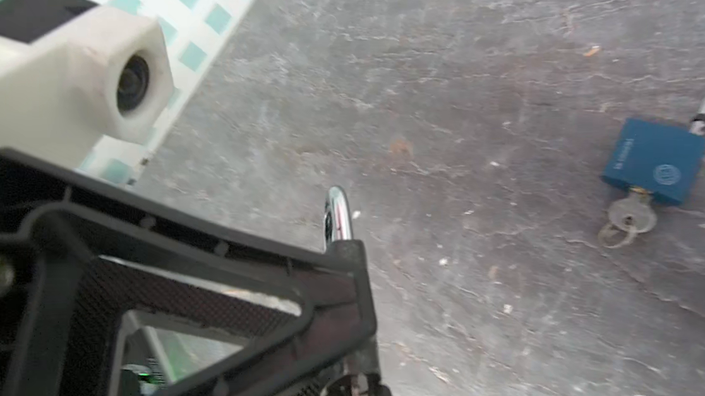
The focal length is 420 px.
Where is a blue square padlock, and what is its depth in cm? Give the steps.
Location: (654, 163)
Edges: (643, 189), (668, 124)
Span in pixels = √((668 - 643)² + (189 - 124)²) = 70 px
Physical span ≈ 3.5 cm
Distance = focal length · physical span / span in pixels = 420 · 3.5 / 70 = 21.0 cm
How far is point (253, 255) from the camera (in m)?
0.091
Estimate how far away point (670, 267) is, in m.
0.213
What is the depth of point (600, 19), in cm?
27.7
